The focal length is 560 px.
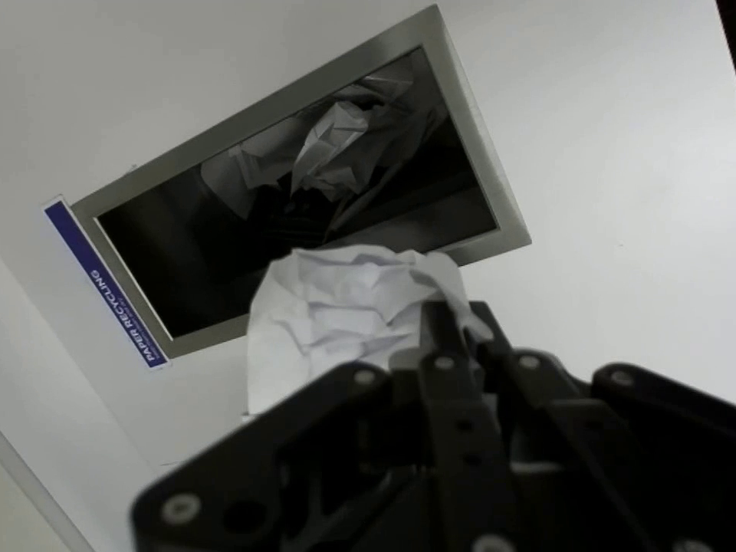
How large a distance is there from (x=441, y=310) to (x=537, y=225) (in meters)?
0.24

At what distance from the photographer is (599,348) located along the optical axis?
40.3 cm

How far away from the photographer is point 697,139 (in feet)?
1.08

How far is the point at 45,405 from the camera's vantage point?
1.832 feet

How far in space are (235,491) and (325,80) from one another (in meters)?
0.33

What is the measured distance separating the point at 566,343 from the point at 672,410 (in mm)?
309

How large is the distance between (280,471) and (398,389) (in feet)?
0.13

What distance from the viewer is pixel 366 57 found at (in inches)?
14.19

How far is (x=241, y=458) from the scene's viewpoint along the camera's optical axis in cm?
9.5

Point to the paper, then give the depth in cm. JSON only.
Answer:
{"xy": [347, 306], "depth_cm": 18.5}

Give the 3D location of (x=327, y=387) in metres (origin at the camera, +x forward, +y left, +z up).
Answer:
(0.116, 0.008, -0.023)

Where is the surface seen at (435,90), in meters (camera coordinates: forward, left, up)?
(0.358, -0.042, 0.118)

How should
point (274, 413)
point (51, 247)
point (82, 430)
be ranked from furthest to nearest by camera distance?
1. point (82, 430)
2. point (51, 247)
3. point (274, 413)

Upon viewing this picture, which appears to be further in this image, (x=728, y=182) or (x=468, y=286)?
(x=468, y=286)

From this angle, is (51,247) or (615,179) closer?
(615,179)

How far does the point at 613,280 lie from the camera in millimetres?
379

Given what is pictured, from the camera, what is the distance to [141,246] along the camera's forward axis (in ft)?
1.58

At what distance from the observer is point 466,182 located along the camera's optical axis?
0.38 meters
